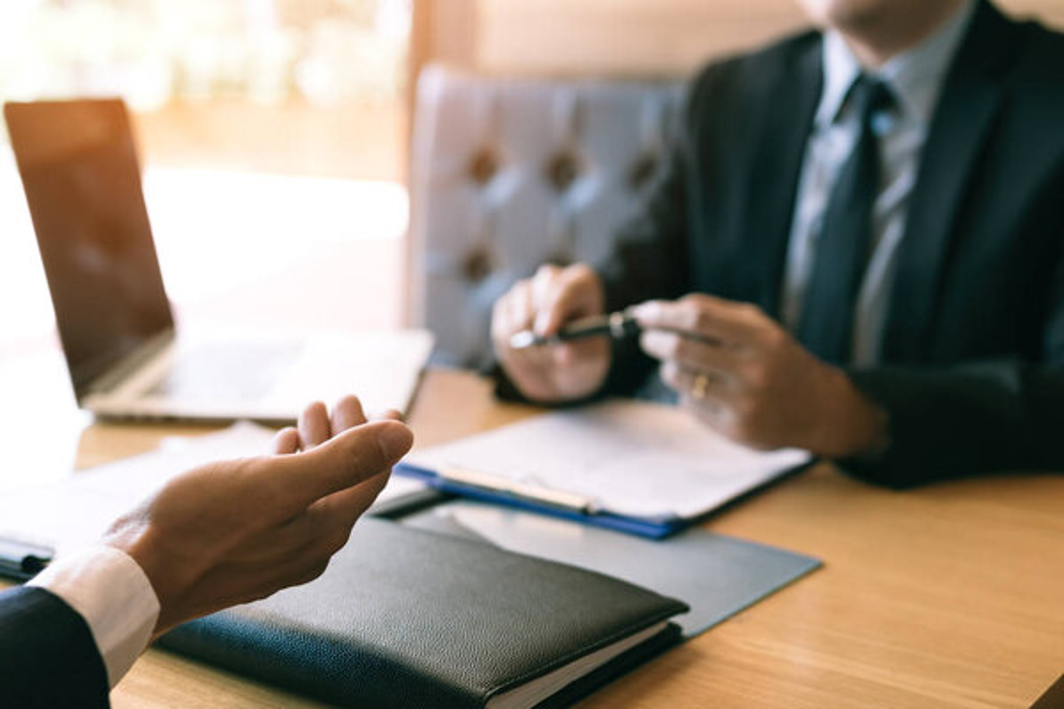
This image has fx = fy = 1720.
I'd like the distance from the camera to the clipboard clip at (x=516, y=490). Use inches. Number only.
42.9
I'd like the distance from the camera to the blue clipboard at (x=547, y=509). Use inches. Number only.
42.8
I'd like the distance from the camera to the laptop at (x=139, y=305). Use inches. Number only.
54.2
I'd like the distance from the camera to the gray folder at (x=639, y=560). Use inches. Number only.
40.1
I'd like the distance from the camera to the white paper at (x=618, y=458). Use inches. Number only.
47.6
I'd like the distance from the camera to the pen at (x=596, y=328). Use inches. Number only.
50.3
